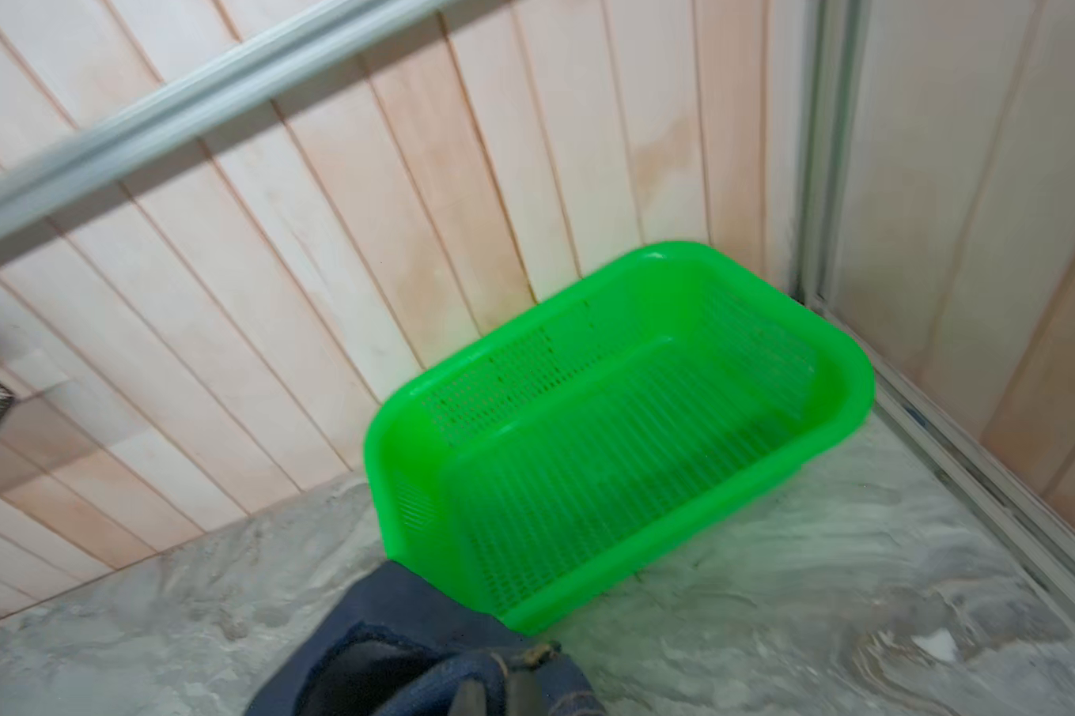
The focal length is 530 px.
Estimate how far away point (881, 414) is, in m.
0.458
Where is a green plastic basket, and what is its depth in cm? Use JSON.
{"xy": [662, 388], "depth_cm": 53.0}
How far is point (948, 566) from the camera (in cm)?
36.2
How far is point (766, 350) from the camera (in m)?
0.451
